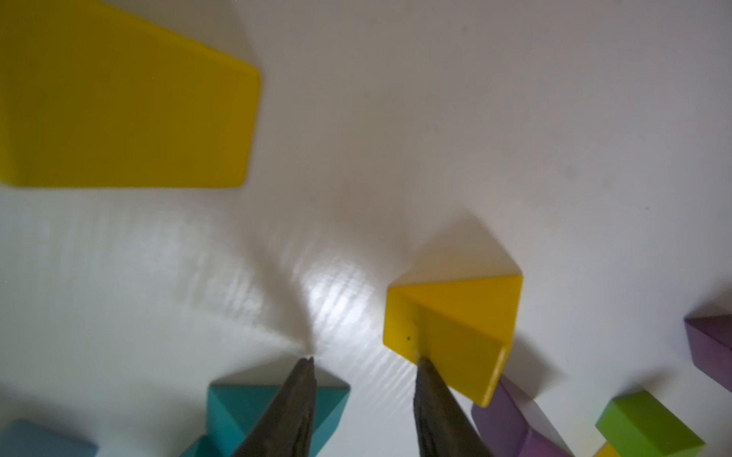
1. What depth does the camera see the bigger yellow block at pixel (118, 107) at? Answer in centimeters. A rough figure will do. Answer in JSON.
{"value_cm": 4}
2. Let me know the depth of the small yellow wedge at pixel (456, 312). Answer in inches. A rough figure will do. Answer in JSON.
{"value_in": 3}
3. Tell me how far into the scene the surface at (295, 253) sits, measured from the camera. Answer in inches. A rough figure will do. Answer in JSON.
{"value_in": 3}
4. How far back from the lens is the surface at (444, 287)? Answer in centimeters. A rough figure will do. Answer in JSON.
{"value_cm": 10}
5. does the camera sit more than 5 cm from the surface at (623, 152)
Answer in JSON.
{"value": true}
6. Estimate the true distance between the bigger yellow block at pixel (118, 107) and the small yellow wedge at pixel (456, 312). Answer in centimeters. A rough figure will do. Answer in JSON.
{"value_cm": 9}
